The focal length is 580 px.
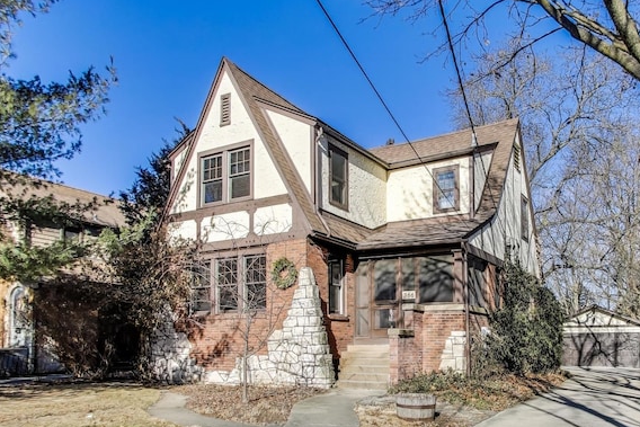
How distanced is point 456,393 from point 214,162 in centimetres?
871

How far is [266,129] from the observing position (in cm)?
1500

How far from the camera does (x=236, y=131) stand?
1533 cm

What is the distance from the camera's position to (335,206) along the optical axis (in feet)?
49.7

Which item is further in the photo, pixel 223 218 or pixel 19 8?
pixel 223 218

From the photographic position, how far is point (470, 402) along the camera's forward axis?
10.6 m

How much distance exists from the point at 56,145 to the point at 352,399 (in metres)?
7.72

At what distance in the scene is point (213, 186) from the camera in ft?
51.8

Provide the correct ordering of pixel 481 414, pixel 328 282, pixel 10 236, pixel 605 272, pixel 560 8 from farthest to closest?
pixel 605 272
pixel 328 282
pixel 10 236
pixel 481 414
pixel 560 8

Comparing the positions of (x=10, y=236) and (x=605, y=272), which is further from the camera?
(x=605, y=272)

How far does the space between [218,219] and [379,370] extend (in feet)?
18.8

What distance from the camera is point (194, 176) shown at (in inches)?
630

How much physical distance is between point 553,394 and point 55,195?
64.3ft

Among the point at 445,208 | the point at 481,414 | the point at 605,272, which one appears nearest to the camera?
the point at 481,414

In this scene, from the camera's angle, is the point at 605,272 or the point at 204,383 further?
the point at 605,272

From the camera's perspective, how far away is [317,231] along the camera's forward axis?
13494 mm

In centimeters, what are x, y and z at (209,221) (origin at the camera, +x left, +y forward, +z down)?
(298, 1548, 21)

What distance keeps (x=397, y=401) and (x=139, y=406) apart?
4950 millimetres

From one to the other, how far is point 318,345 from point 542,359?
22.4ft

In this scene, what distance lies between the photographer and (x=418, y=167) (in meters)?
17.4

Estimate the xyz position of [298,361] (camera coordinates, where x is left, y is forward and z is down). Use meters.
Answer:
(0.49, 12.95, 3.30)

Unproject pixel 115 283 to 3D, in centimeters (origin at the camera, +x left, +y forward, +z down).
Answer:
(553, 1565, 189)

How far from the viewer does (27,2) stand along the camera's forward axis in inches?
425
